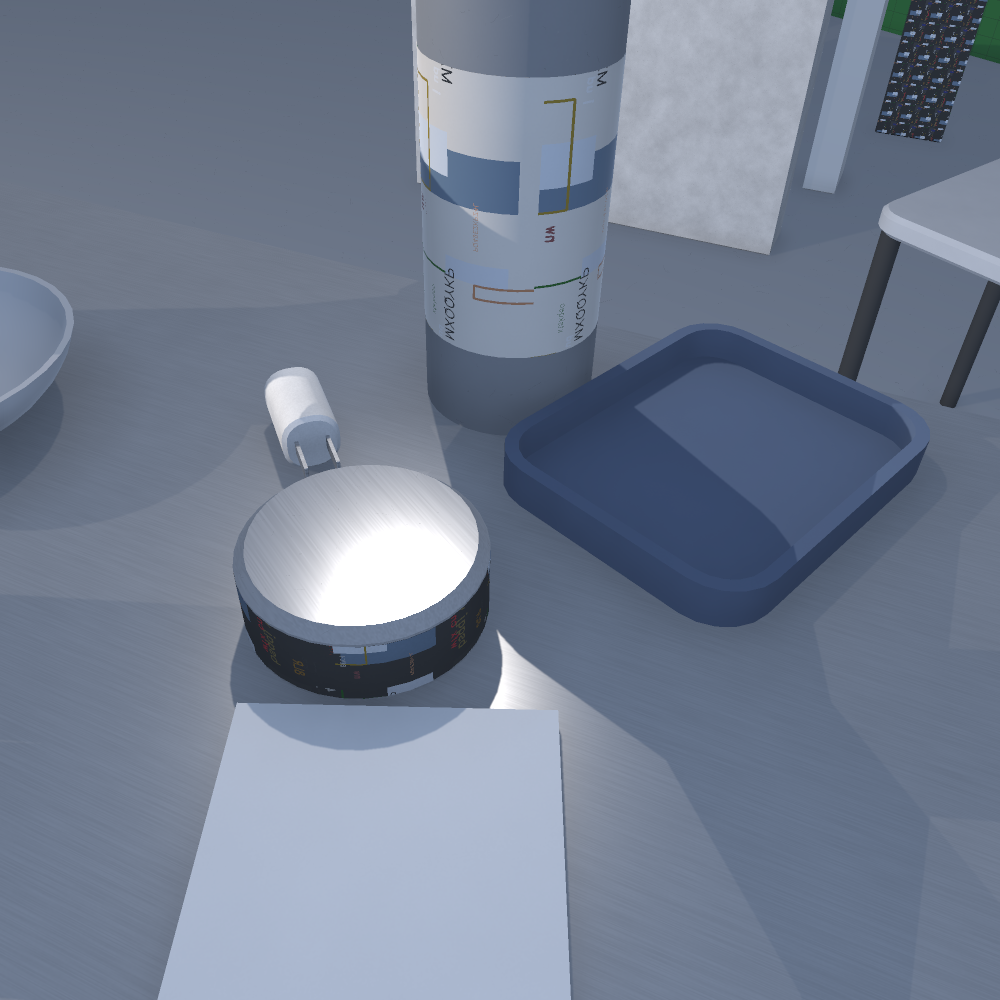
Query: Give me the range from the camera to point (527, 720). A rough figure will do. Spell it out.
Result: two hundred ninety-six millimetres
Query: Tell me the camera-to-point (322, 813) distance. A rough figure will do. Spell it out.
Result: two hundred seventy millimetres
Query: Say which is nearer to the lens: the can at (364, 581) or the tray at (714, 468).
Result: the can
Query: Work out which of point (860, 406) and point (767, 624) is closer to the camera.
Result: point (767, 624)
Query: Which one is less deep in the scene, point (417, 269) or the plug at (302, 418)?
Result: the plug at (302, 418)
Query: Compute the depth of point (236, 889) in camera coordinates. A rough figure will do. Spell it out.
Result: two hundred fifty-two millimetres
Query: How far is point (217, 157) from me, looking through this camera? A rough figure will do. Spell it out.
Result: two thousand four hundred seventy-seven millimetres
